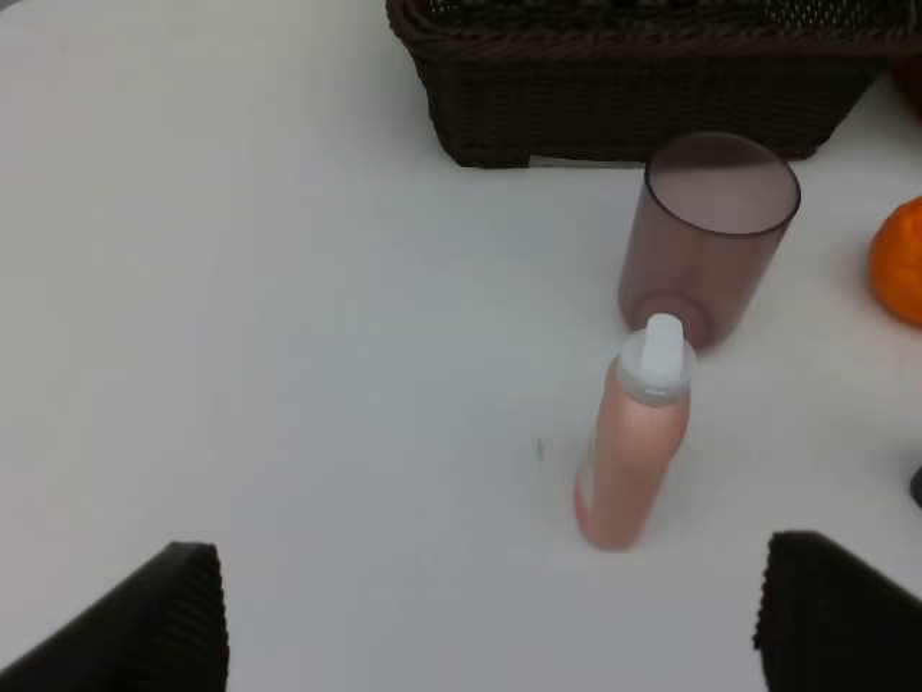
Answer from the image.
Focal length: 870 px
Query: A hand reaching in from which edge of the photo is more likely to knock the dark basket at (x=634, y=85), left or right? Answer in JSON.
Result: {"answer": "right"}
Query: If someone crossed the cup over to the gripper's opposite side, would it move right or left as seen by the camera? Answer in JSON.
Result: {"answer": "left"}
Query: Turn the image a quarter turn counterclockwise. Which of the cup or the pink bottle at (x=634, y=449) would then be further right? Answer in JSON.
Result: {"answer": "the pink bottle"}
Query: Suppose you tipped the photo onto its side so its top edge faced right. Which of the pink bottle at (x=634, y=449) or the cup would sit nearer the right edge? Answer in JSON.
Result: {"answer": "the cup"}
